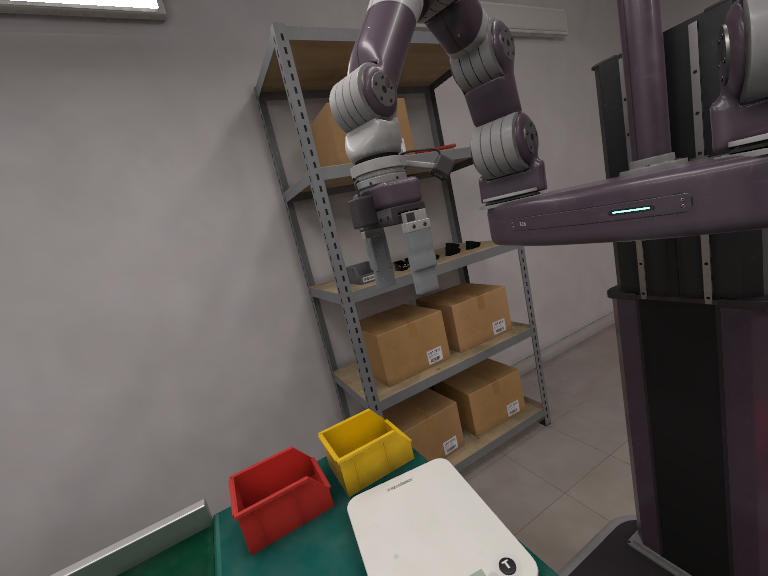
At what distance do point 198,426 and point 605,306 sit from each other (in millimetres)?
2790

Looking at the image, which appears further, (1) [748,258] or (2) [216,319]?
(2) [216,319]

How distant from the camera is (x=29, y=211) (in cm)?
114.5

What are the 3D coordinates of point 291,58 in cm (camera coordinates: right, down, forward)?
(-28.5, -70.6, 106.5)

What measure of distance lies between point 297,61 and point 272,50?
0.177m

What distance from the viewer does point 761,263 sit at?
53.7cm

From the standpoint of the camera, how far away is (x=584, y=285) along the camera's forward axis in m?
2.526

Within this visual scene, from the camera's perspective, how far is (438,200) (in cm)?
189.2

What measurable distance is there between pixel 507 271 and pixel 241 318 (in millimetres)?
1558

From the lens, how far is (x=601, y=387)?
76.16 inches

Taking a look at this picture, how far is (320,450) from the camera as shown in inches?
65.45

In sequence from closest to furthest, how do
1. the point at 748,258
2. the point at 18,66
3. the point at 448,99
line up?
the point at 748,258, the point at 18,66, the point at 448,99

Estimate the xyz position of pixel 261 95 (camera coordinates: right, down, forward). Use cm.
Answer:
(-51.1, -80.3, 144.4)

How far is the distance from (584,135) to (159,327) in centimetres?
280.0

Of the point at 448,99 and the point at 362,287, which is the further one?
the point at 448,99

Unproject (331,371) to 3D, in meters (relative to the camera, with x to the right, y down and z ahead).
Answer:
(-0.249, 0.396, 1.642)

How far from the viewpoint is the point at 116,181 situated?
1.245m

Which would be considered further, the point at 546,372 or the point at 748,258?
the point at 546,372

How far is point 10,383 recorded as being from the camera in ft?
3.766

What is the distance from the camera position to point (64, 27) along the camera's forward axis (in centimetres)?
115.8

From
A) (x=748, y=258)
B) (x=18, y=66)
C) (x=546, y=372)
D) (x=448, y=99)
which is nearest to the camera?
(x=748, y=258)

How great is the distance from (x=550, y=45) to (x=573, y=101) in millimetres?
386

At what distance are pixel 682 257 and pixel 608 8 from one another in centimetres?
289.2
